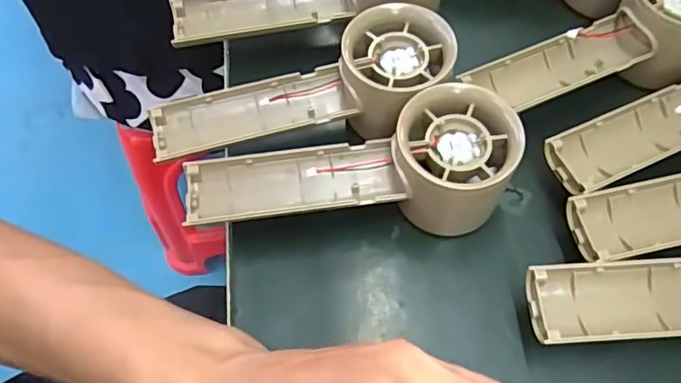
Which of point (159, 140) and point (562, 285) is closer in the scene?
point (562, 285)

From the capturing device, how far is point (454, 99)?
0.266 m

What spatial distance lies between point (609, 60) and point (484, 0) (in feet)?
0.383

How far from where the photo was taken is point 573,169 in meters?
0.283

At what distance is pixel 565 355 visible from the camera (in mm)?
266

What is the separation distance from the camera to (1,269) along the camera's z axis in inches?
10.83

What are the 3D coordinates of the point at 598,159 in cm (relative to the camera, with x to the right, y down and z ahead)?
(13.2, -1.6, 28.7)

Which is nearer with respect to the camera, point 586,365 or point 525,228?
point 586,365

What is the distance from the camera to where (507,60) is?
307mm

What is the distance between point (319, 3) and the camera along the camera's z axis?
13.39 inches

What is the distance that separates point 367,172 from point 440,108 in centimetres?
4.7

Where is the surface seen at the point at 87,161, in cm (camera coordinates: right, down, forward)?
(-56.0, -6.7, 129.0)

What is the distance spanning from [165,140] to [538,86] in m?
0.204

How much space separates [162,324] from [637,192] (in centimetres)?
22.7

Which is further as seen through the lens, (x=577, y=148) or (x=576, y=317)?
(x=577, y=148)

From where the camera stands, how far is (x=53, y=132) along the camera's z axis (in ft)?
4.171

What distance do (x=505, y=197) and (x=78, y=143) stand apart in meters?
1.180

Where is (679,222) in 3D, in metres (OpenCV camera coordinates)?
(0.165, 0.015, 0.272)

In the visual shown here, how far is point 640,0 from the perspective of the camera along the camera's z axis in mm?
300

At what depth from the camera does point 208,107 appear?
29.9 cm

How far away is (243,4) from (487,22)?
0.565ft
